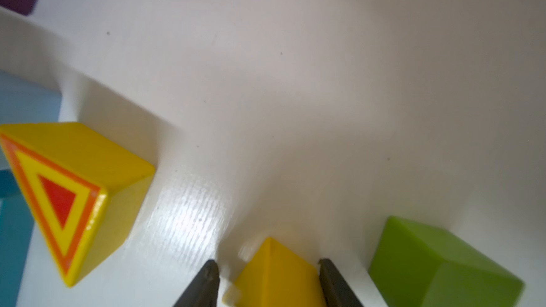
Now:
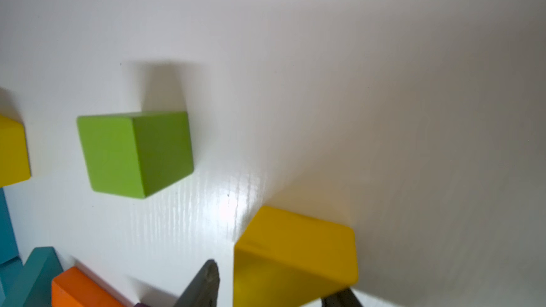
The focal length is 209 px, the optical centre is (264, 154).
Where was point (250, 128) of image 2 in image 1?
[503, 251]
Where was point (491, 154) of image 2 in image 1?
out of view
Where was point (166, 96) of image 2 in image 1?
[432, 201]
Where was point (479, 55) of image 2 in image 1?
out of view
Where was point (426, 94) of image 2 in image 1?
out of view
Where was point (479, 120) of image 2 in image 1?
out of view
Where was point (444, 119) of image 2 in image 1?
out of view
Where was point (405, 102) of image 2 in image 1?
out of view
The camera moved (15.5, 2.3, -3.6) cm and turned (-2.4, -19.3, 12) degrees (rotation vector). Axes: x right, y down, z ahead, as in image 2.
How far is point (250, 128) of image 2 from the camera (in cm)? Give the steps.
Same point in image 1: (503, 251)
Lens distortion: small, but non-square pixels can throw off triangulation
Depth: about 9.3 cm
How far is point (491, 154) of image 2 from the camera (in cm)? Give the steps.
Same point in image 1: out of view, so can't triangulate
Depth: about 7.1 cm
